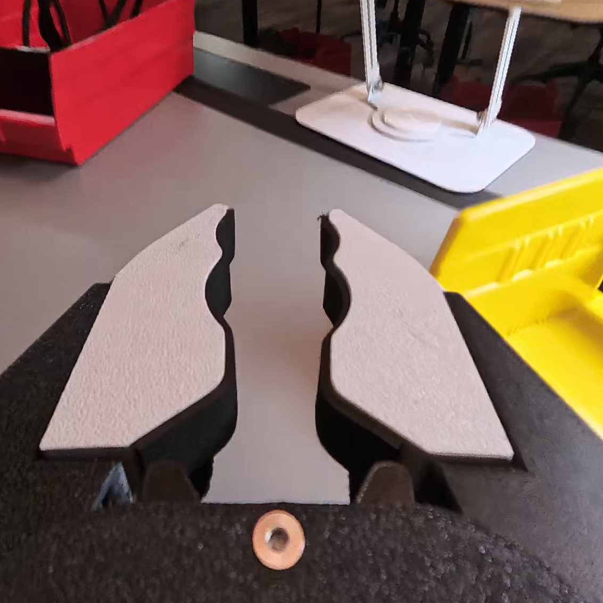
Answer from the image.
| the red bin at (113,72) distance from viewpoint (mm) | 375 |
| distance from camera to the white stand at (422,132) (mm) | 435 |
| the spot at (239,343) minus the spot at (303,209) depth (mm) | -91 |
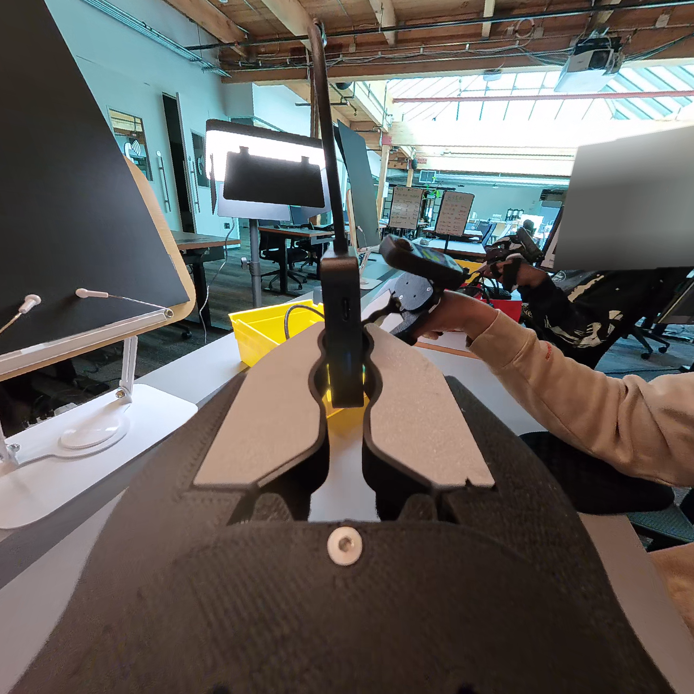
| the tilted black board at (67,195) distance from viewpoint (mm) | 330 |
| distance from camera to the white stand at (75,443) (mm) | 372 |
